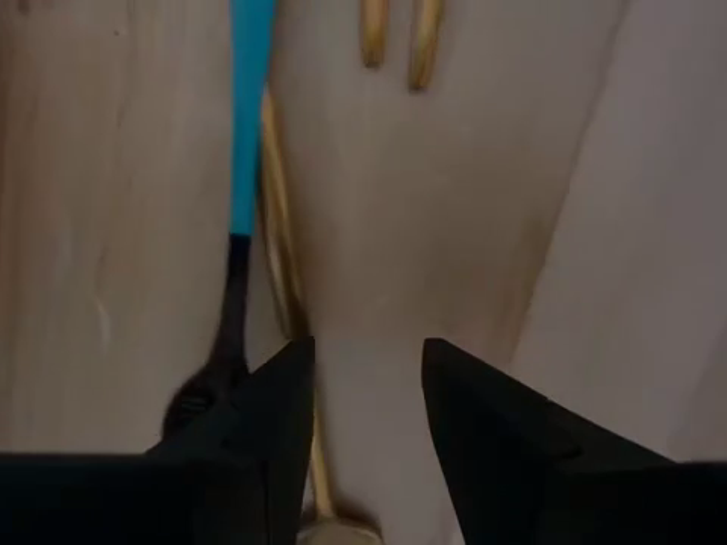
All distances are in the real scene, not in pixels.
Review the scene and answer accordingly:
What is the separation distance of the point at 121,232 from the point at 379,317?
6.5 cm

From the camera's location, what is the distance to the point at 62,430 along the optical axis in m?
0.126

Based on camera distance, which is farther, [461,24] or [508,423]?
[461,24]

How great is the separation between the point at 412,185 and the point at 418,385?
50 mm

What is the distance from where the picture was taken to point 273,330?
0.119 meters

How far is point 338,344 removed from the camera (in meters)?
0.121

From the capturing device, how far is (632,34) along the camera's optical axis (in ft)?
0.345

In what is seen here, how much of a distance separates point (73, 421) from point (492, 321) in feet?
0.369

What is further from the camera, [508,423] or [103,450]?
[103,450]

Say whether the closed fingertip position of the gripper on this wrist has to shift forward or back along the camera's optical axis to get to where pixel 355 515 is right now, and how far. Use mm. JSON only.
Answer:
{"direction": "forward", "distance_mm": 23}

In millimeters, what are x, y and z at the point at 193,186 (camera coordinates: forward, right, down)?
(111, -39, -20)

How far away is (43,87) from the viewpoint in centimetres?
10.5

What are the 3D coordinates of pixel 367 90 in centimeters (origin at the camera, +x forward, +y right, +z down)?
(10.7, 0.1, -4.0)

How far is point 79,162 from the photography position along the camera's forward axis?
0.109 metres

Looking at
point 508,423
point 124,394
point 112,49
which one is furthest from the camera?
point 124,394

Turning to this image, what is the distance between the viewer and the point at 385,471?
0.130 metres

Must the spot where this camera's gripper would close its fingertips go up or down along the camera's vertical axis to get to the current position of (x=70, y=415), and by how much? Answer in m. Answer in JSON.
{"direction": "down", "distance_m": 0.018}

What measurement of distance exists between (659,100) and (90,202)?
0.129 metres

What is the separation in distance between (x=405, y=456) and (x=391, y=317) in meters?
0.039

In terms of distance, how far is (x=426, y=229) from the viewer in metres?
0.114

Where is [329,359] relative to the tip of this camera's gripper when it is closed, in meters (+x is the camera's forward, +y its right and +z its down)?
(0.012, -0.011, 0.002)

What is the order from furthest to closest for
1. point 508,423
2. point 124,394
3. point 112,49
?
point 124,394 → point 112,49 → point 508,423

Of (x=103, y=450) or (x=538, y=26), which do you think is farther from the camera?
(x=103, y=450)

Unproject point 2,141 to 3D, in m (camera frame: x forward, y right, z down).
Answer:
(0.108, -0.084, -0.030)

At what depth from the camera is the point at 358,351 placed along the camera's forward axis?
12.2 centimetres

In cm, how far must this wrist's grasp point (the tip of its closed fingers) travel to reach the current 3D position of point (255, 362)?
3.2
